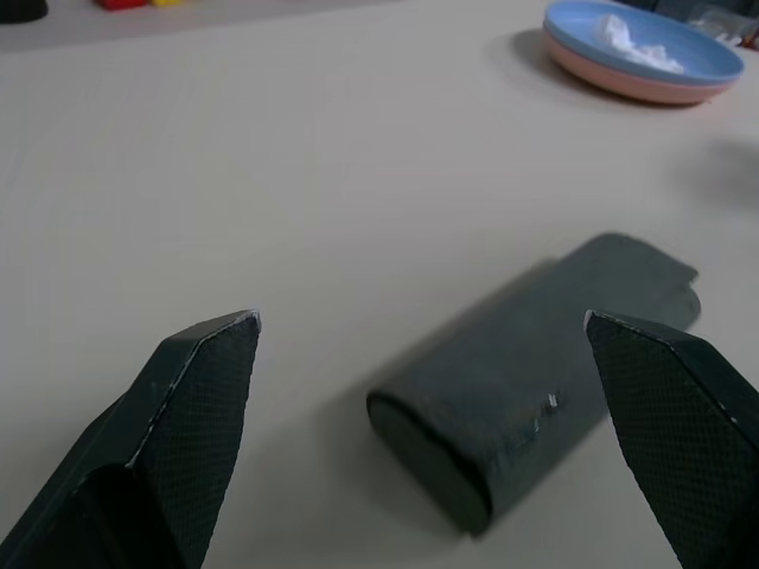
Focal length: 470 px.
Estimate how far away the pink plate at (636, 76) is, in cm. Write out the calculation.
Actual size ≈ 14.6 cm
Opposite edges: (550, 53), (710, 97)
Size in pixels = sqrt((710 - 550)^2 + (97 - 53)^2) = 166 px
Distance from the camera = focal length * actual size / size in pixels = 470 * 14.6 / 166 = 41.3 cm
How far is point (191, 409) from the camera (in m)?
0.07
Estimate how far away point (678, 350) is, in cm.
7.3
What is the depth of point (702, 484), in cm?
6.5
